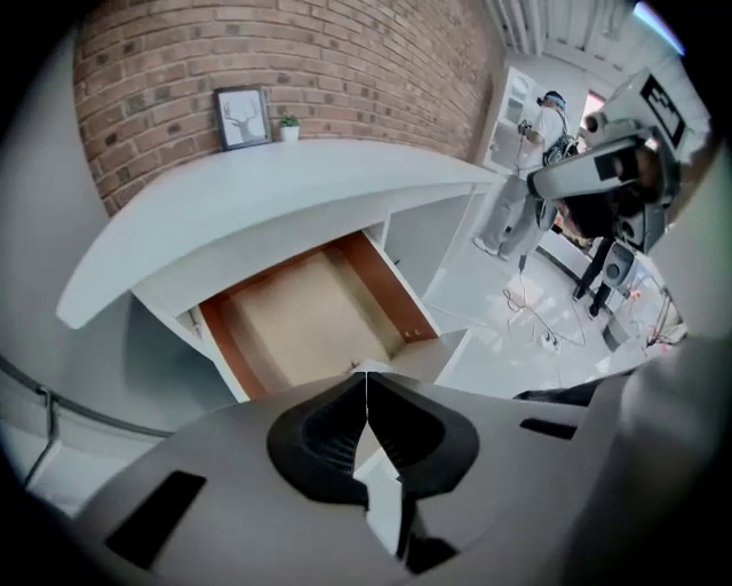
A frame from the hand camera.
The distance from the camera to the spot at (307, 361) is 28.2 centimetres.
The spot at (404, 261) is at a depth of 97.7 centimetres.
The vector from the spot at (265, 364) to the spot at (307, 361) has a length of 7.0 centimetres.
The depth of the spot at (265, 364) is 25.1 centimetres.
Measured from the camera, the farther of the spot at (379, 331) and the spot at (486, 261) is the spot at (486, 261).
